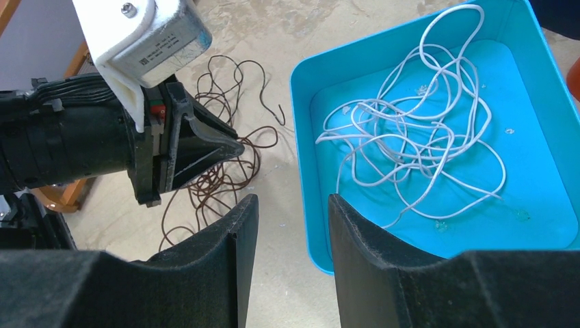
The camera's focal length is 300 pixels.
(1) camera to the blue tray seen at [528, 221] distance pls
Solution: About 217 mm.
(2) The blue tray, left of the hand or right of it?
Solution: right
